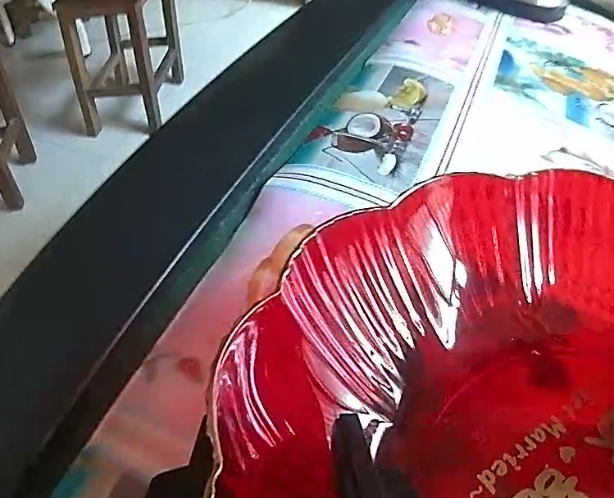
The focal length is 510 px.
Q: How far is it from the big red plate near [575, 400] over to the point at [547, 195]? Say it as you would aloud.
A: seven centimetres
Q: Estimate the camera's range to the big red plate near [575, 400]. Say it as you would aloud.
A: fifteen centimetres
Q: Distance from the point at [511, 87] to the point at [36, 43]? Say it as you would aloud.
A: two hundred twenty-three centimetres
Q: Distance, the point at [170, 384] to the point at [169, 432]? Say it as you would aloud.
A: two centimetres
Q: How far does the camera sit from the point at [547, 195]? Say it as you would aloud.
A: seventeen centimetres
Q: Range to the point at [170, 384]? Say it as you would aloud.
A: eighteen centimetres
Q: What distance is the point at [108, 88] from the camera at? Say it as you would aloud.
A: one hundred thirty-six centimetres
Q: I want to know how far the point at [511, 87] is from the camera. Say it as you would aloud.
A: thirty-four centimetres
